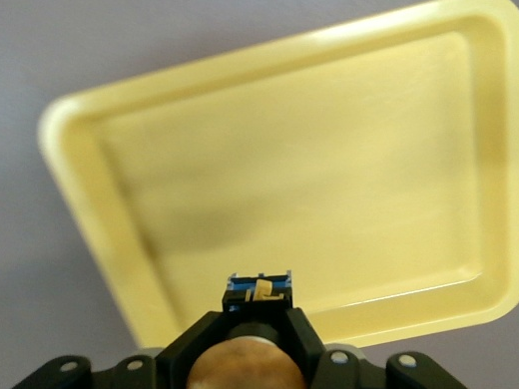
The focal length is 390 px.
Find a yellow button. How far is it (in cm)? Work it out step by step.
Location: (247, 375)
Opposite edges: (188, 379), (302, 379)
Size in the image = 302 - 188 = 114 px
True size ≈ 3.8 cm
Distance from the camera = focal length * true size / size in the image = 390 * 3.8 / 114 = 13.0 cm
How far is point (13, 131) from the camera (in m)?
0.29
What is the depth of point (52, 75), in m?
0.28
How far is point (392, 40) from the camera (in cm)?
26.2
